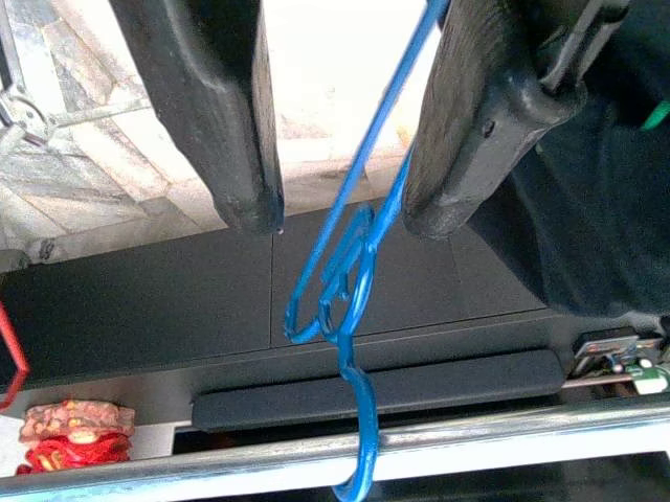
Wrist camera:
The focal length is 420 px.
> Which is the more distant of the spot at pixel 20,267 and the spot at pixel 459,312?
(A) the spot at pixel 459,312 (B) the spot at pixel 20,267
B
> Which is the more distant of the spot at pixel 35,433 and the spot at pixel 258,356?
(A) the spot at pixel 258,356 (B) the spot at pixel 35,433
B
> Tell me the distance from the camera to the spot at pixel 205,335.
(A) 8.3 inches (B) 33.2 inches (C) 66.6 inches (D) 16.6 inches
B
> What distance separates the spot at pixel 123,377 from the camera?
(A) 60.8 inches (B) 33.3 inches (C) 111.0 inches (D) 202.7 inches
B
> What is the distance between the camera and the spot at pixel 265,293?
(A) 33.9 inches (B) 62.1 inches
A
> I want to know how far the spot at pixel 265,293 is from the spot at pixel 258,356.
(A) 5.2 inches (B) 2.4 inches (C) 11.4 inches (D) 1.1 inches
A
